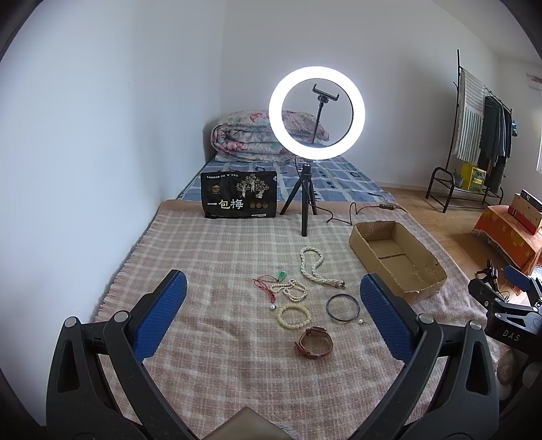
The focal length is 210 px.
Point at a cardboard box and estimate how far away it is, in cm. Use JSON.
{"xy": [388, 251], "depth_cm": 51.1}
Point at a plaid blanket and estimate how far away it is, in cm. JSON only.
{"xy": [224, 356], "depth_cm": 27.3}
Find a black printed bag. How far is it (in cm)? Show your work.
Position in the image: (230, 194)
Endpoints: (201, 194), (276, 193)
Size in pixels = sqrt((276 - 201)**2 + (194 - 193)**2) = 75 px
Physical size ~ 23.2 cm
Distance from the camera = focal length * physical size / size in pixels = 210 * 23.2 / 75 = 65.0 cm
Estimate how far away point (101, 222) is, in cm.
35.3
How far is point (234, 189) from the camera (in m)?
0.618
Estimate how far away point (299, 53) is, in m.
1.327
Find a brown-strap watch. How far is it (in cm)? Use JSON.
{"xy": [317, 332], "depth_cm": 30.6}
